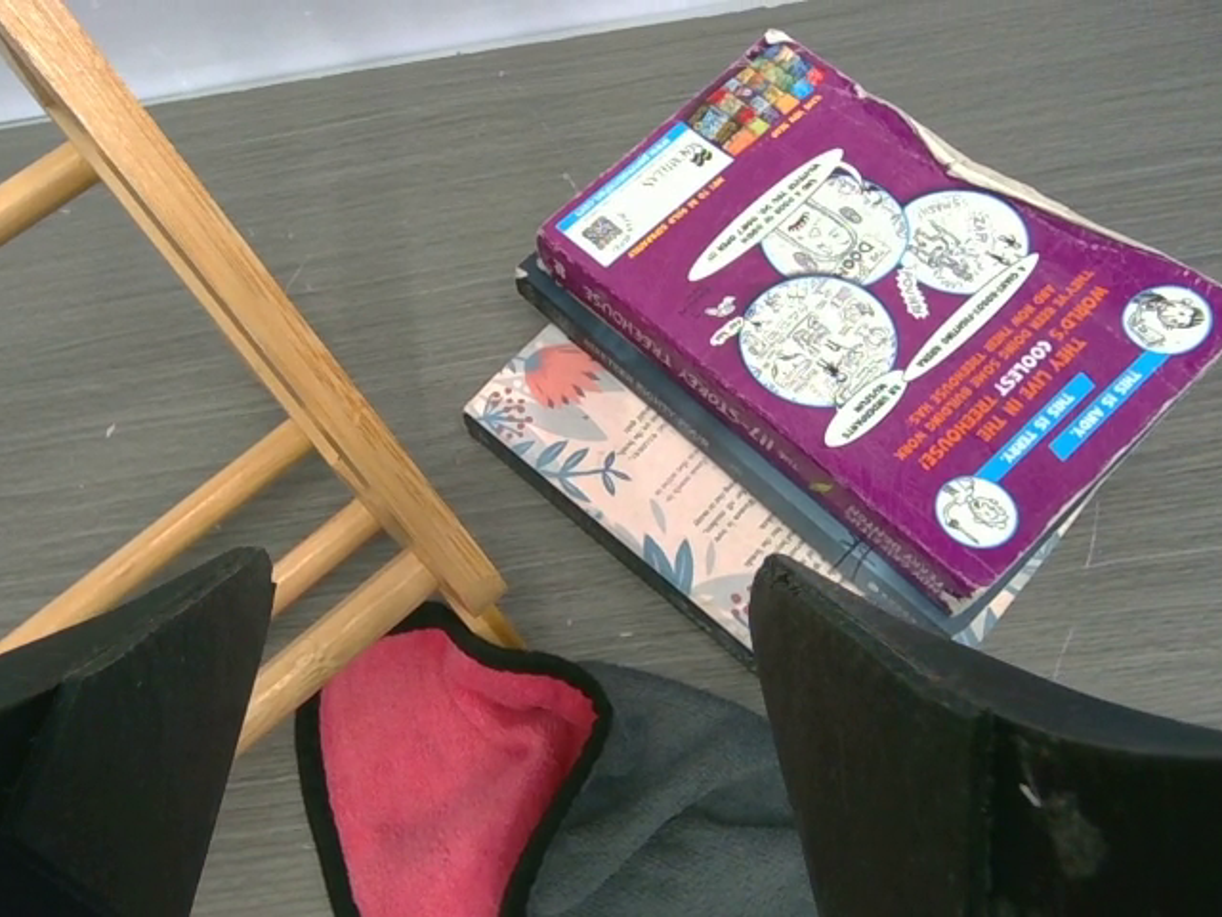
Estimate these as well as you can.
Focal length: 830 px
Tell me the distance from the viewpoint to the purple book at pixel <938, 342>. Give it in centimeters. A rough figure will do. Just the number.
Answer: 27
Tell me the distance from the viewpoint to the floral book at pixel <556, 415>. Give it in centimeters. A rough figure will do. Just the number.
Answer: 33
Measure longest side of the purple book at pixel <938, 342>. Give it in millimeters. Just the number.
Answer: 198
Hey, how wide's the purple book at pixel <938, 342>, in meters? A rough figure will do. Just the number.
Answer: 0.13
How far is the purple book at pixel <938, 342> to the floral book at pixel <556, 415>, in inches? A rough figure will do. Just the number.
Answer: 5
